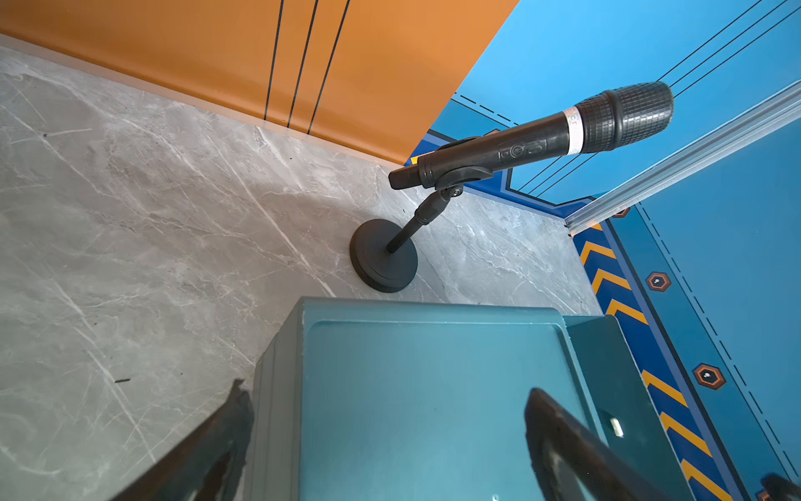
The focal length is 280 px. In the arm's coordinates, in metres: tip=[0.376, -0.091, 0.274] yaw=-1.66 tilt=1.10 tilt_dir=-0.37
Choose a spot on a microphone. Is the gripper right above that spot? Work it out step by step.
Microphone: at (627, 113)
Where the gripper would land: (354, 410)
Gap right in the picture ≈ 0.172 m
Gap up in the picture ≈ 0.186 m
Picture right, in the arm's axes = (cos(yaw), sin(yaw)) = (cos(-1.66), sin(-1.66)) = (-0.089, -0.996)
Picture up, in the arm's axes = (-sin(yaw), cos(yaw)) = (0.996, -0.089)
Move = gap right * picture right + gap up * picture up = 0.172 * (-0.089, -0.996) + 0.186 * (0.996, -0.089) = (0.170, -0.188) m
Goal = tip + move = (0.376, -0.091) + (0.170, -0.188) = (0.546, -0.279) m
Distance to move = sqrt(0.170^2 + (-0.188)^2) = 0.253 m
Lined up (within 0.02 m)? 0.253 >= 0.02, so no
